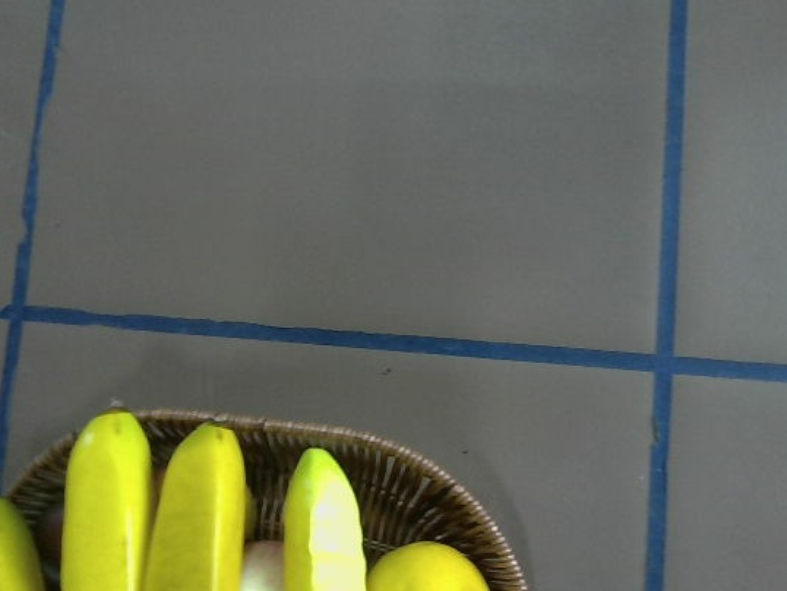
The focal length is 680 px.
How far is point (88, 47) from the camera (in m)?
0.442
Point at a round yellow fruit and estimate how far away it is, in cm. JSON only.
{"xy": [424, 585], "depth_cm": 32.3}
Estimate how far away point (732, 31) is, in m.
0.395
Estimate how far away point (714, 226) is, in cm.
38.7
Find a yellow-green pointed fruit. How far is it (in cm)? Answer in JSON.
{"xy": [324, 552], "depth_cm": 32.2}
